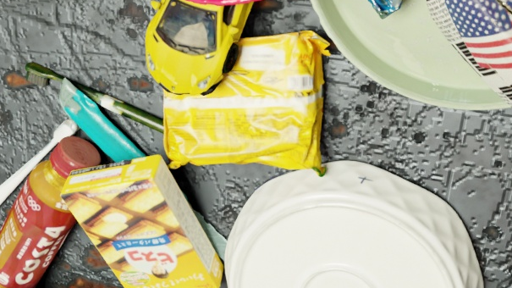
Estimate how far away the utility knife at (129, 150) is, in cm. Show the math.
Edges: (55, 79), (224, 252)
True size across the view ≈ 20.6 cm
Apparent size = √((224 − 55)² + (252 − 79)²) = 242 px
Focal length ≈ 780 px
Distance = focal length × true size ÷ apparent size = 780 × 20.6 ÷ 242 = 66.4 cm
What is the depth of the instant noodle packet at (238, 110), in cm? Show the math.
Edges: (163, 99), (323, 99)
True size across the view ≈ 12.2 cm
Apparent size = 323 − 163 = 160 px
Distance = focal length × true size ÷ apparent size = 780 × 12.2 ÷ 160 = 59.5 cm
